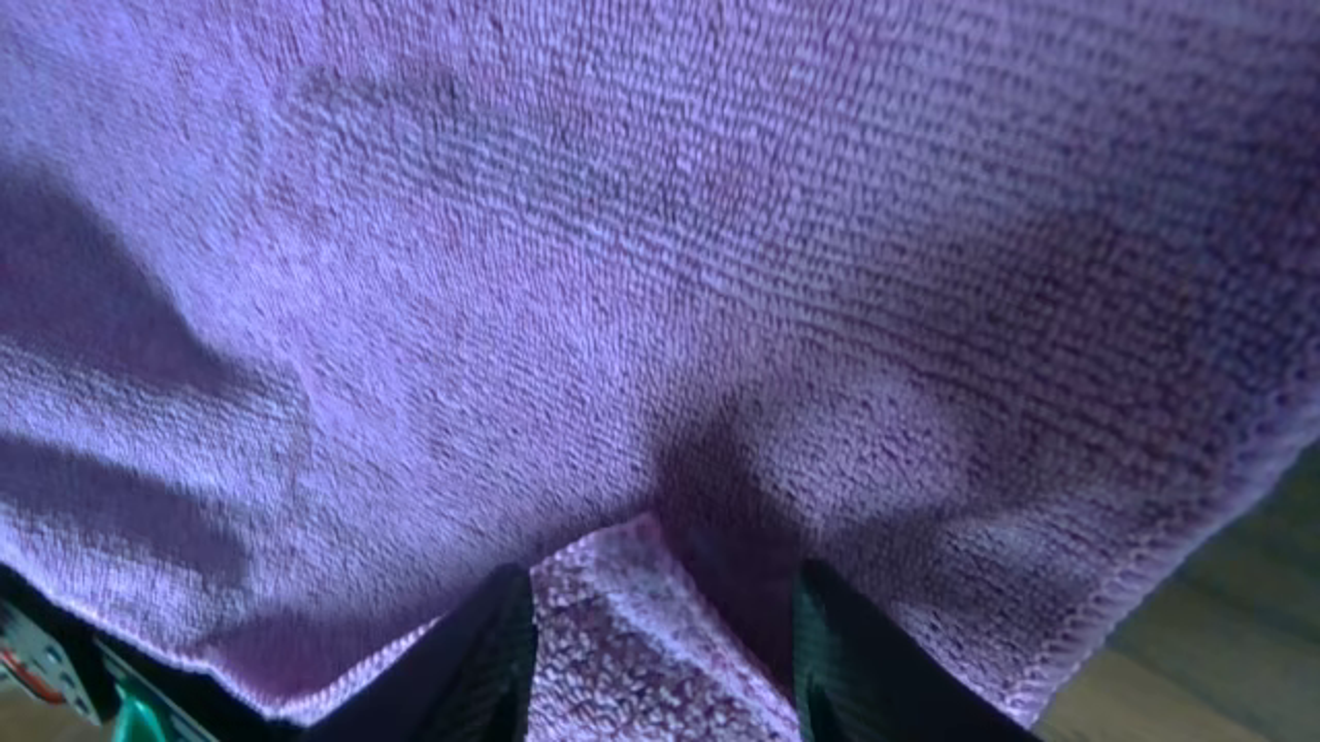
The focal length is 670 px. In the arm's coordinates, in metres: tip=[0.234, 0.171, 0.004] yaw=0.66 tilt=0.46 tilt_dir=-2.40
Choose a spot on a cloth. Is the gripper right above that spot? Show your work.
Cloth: at (828, 279)
Spot straight below the gripper: (675, 578)
Error right in the picture ≈ 0.015 m
Error up in the picture ≈ 0.048 m
Picture right, in the arm's axes = (cos(yaw), sin(yaw)) = (cos(0.66), sin(0.66)) = (0.790, 0.613)
Picture up, in the arm's axes = (-sin(yaw), cos(yaw)) = (-0.613, 0.790)
Move = error right × picture right + error up × picture up = 0.015 × (0.790, 0.613) + 0.048 × (-0.613, 0.790) = (-0.018, 0.047) m
New position = tip + move = (0.234, 0.171) + (-0.018, 0.047) = (0.216, 0.218) m
Length of the move = √((-0.018)² + 0.047²) = 0.050 m
Lined up (within 0.02 m)? 0.050 ≥ 0.02, so no
